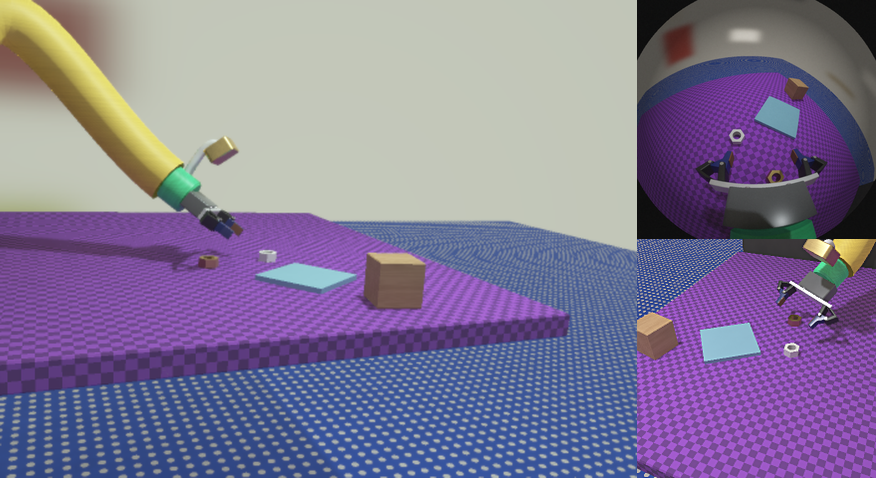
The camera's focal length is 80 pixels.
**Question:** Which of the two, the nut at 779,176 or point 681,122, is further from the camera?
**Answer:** Of the nut at 779,176 and point 681,122, the camera is farther from point 681,122.

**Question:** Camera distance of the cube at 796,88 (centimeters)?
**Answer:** Relative to the camera, the cube at 796,88 sits at a depth of 23cm.

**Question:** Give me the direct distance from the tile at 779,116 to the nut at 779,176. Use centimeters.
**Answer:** Straight-line distance, the tile at 779,116 to the nut at 779,176: 13cm.

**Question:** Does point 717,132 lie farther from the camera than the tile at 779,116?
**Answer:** nope

